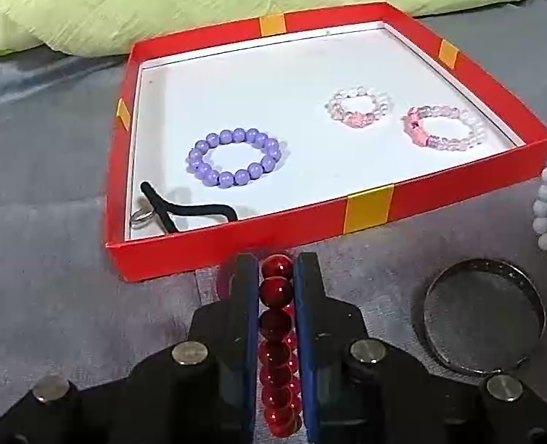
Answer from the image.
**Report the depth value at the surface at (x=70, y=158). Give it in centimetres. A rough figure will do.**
32 centimetres

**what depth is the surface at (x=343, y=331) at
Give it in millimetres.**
88 millimetres

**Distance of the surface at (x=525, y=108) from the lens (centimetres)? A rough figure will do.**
25 centimetres

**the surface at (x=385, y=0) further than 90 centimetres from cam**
no

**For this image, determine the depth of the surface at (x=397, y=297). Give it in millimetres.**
208 millimetres

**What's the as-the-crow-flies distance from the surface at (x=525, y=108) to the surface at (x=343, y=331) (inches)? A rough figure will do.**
10 inches

